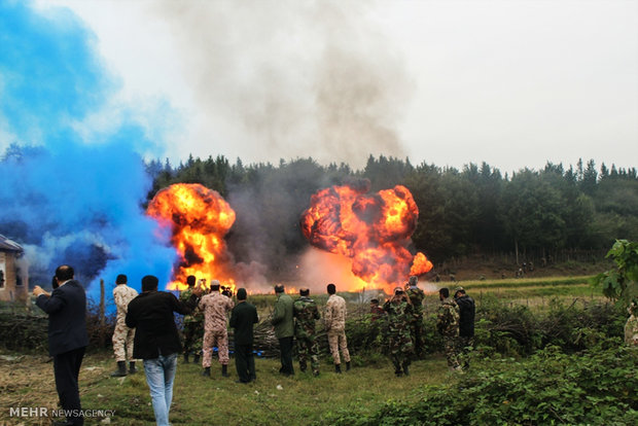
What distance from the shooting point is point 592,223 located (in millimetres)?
59281

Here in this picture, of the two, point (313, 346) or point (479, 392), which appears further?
point (313, 346)

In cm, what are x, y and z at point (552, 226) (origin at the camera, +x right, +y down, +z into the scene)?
(2805, 167, 5625)

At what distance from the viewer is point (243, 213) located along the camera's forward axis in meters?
47.0

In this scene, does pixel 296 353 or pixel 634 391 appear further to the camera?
pixel 296 353

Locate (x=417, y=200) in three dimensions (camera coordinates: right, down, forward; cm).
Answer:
(1243, -163, 5912)

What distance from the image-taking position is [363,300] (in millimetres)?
23578

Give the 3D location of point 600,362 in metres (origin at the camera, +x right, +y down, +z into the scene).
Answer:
(4.35, 2.31, 7.22)

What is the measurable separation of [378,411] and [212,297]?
5728 millimetres

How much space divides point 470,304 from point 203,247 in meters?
20.7

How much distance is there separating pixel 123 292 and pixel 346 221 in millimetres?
23020

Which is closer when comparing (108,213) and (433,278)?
(108,213)

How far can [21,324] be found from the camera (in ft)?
47.3

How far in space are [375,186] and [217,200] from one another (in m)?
38.9

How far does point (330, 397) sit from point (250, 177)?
169 feet

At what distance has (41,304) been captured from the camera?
654 cm

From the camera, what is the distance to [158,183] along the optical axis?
159 ft

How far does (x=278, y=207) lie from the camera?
159ft

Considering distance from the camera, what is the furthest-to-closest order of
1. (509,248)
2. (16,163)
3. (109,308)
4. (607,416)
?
(509,248) → (16,163) → (109,308) → (607,416)

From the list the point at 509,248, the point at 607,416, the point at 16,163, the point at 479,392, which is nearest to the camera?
the point at 607,416

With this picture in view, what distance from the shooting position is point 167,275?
27.4 meters

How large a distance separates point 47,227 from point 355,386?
21.8 metres

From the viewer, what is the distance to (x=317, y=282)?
4056 cm
